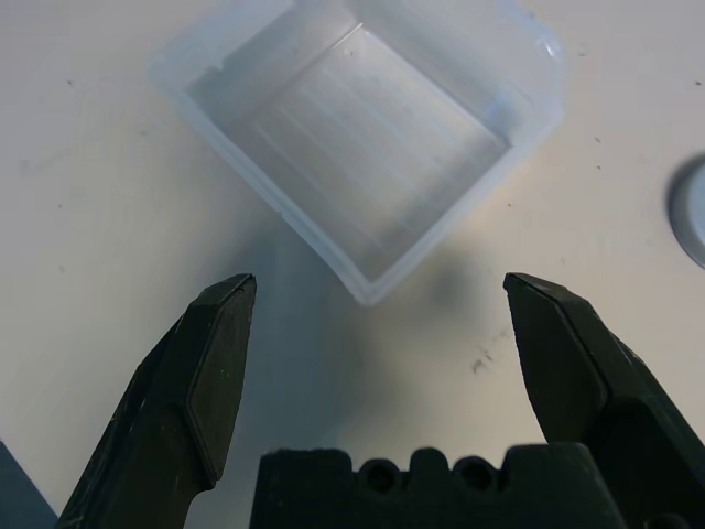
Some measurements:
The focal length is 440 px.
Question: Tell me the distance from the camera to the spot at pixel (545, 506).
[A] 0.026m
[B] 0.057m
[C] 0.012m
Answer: [B]

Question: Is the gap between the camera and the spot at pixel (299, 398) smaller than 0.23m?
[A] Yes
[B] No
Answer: [A]

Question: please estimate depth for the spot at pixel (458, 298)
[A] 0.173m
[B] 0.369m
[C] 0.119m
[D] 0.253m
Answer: [A]

